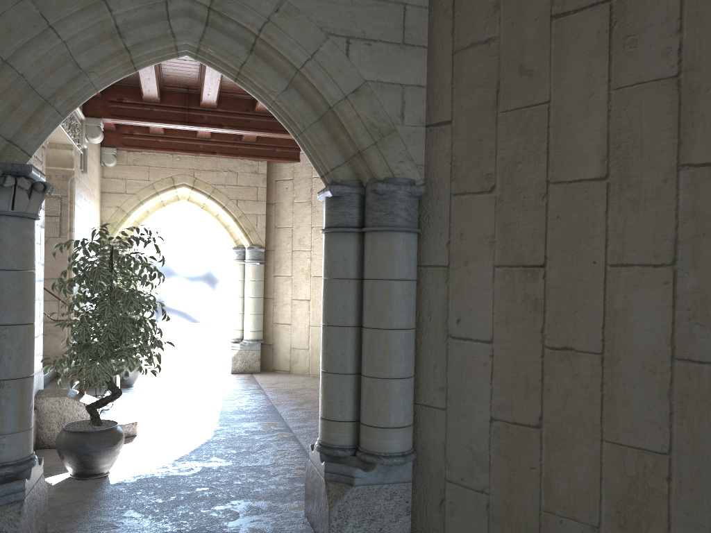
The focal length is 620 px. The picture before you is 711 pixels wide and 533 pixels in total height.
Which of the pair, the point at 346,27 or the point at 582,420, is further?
the point at 346,27

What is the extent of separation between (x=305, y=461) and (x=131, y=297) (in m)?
1.66

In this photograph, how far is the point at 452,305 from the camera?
9.49ft

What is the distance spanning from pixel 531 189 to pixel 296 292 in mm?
6137

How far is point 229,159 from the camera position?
8.36 meters

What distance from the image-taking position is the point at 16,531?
247 cm

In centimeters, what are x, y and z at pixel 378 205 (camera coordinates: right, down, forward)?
(11, -42, 289)

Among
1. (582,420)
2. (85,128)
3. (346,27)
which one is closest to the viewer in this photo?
(582,420)

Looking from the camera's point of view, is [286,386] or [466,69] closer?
[466,69]

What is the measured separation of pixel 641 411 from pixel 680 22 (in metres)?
1.40

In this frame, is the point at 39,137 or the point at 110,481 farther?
the point at 110,481

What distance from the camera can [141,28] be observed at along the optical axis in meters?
2.72

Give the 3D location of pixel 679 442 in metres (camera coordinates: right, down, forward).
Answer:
(1.15, 0.52, 2.18)

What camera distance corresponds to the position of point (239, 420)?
5.61 meters

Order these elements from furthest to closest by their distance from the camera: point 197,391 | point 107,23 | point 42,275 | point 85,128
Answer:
point 197,391
point 85,128
point 42,275
point 107,23

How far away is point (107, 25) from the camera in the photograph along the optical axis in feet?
8.54

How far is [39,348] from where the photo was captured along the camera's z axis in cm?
463

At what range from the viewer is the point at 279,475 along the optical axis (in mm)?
4035

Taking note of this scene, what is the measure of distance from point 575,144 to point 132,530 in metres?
2.75

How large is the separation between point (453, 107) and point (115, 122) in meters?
4.87

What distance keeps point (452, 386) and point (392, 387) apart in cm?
28

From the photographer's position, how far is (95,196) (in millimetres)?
7418

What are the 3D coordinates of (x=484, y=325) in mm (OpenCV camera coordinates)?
(579, 138, 2767)
